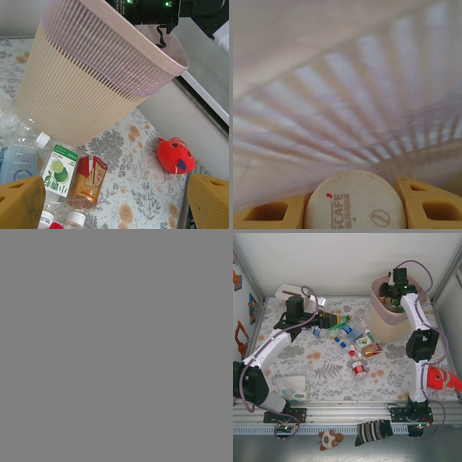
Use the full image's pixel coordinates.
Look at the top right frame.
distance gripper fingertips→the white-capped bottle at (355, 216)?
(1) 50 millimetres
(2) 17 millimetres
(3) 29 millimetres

(3) 29 millimetres

